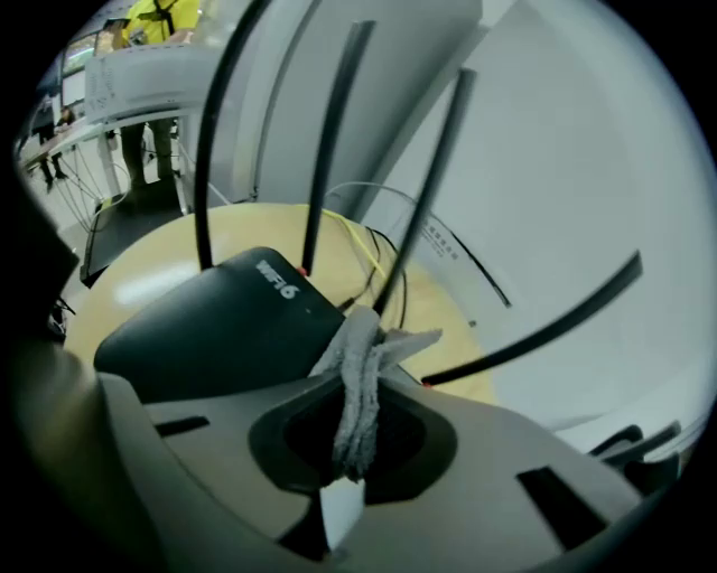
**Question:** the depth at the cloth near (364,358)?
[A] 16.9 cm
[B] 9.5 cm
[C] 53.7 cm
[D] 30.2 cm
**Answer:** [B]

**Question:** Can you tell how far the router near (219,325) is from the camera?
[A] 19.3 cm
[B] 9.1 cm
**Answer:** [B]

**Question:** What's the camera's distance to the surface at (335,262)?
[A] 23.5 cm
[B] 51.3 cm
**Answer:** [A]

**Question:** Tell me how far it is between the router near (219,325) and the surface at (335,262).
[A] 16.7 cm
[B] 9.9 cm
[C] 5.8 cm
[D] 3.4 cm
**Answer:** [A]

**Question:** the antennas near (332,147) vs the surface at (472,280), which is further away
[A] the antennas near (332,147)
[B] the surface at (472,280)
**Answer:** [B]

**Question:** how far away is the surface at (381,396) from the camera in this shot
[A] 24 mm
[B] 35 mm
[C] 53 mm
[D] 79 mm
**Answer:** [D]

